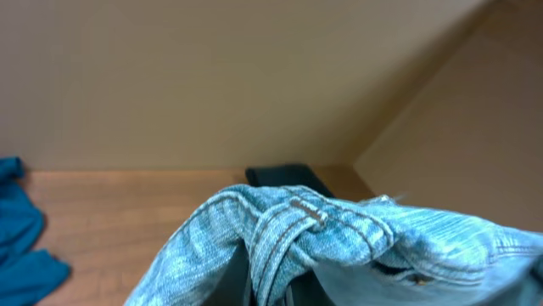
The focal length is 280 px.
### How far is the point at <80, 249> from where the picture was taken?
Roughly 55.3 cm.

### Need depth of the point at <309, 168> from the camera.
I'd say 100.7 cm.

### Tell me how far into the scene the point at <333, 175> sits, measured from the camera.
Somewhere near 111.0 cm.

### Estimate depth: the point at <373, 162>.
Somewhere near 109.9 cm.

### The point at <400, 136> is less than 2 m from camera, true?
yes

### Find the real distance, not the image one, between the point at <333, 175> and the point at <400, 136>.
The distance is about 28.7 cm.

